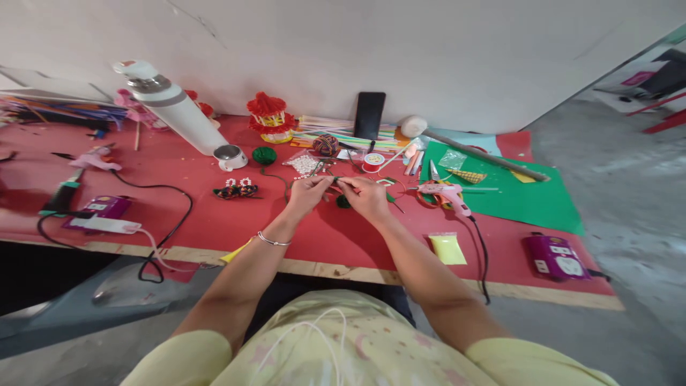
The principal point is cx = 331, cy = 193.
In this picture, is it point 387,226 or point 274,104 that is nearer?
point 387,226

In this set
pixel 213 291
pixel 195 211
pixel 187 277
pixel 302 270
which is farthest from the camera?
pixel 187 277

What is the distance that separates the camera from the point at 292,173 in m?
0.461

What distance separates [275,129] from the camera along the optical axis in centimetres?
46.1

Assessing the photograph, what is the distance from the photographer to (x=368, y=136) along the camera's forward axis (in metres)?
0.509

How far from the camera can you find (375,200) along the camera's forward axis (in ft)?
0.983

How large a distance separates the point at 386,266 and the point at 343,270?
88 mm

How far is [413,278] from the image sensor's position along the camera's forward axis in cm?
28.3

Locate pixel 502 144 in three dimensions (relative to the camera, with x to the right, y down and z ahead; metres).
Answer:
(0.542, -0.206, 0.534)

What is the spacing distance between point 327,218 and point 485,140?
23.99 inches

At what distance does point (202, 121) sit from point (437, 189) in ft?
1.945

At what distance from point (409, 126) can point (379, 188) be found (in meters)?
0.353

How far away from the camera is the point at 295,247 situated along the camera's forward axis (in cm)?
35.2

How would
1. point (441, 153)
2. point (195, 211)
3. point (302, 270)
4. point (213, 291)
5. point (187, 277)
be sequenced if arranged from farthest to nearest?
point (187, 277) > point (441, 153) > point (195, 211) > point (302, 270) > point (213, 291)

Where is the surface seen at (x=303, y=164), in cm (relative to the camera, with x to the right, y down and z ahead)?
(-7.7, -10.8, 46.7)

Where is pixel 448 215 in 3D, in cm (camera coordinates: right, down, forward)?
(28.0, 6.9, 40.1)

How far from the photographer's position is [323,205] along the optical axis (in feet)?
1.321

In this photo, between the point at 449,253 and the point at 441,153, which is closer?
the point at 449,253

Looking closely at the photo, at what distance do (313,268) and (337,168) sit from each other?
32.9cm

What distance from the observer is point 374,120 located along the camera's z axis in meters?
0.489

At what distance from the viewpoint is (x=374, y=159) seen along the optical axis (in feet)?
1.430

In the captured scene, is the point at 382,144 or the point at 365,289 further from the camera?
the point at 382,144

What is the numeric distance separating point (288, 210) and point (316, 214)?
0.105 meters
